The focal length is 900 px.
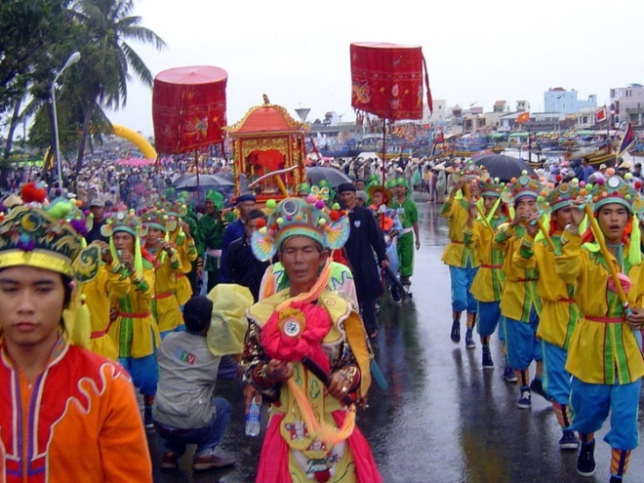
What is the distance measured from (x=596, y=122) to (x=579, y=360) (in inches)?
2701

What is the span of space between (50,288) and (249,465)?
423cm

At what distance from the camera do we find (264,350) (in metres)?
4.42

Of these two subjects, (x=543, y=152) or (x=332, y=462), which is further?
(x=543, y=152)

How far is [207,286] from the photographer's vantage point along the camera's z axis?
13.3 metres

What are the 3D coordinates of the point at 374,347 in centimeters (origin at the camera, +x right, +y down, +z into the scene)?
(62, 126, 1060)

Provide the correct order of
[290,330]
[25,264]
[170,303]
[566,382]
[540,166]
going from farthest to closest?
1. [540,166]
2. [170,303]
3. [566,382]
4. [290,330]
5. [25,264]

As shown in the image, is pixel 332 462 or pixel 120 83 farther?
pixel 120 83

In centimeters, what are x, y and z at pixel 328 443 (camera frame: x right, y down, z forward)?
(3, 97, 430)

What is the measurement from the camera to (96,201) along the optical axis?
36.5 ft

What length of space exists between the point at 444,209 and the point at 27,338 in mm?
8944

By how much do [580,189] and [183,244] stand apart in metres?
4.96

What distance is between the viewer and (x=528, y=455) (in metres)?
6.84

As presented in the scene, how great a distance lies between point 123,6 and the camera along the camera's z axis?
39759 mm

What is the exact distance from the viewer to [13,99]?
74.7 ft

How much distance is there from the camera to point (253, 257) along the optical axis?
8.88 m

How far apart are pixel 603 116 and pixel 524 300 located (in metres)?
65.3

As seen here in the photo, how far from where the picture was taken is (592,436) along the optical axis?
247 inches

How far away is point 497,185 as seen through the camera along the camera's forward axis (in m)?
9.88

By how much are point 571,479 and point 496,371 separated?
119 inches

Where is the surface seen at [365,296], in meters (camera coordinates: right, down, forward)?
(0.48, 0.61, 9.98)

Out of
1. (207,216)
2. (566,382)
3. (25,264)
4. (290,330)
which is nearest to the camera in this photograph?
(25,264)
